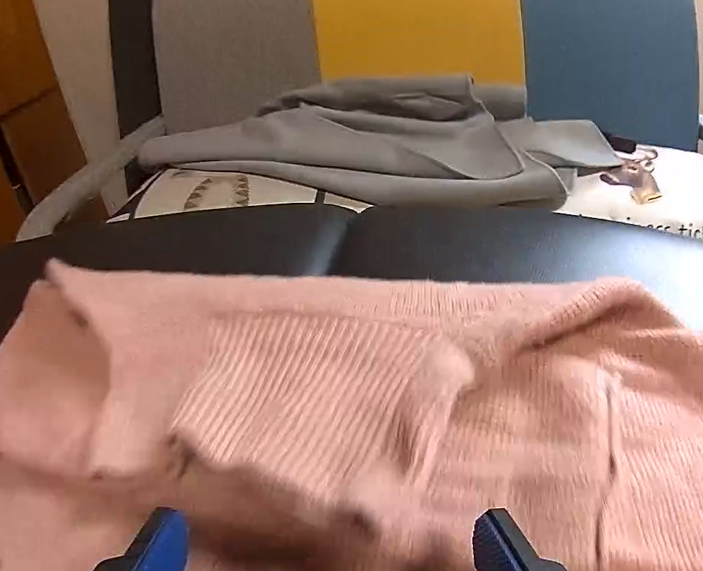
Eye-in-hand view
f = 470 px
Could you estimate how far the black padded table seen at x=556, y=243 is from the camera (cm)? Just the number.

35.3

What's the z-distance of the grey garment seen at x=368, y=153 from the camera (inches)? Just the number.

27.7

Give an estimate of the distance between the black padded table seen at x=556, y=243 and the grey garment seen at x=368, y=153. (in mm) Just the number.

412

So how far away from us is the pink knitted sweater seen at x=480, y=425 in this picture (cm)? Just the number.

16.8

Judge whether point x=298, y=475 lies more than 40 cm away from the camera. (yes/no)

No

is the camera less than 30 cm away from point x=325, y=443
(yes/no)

Yes

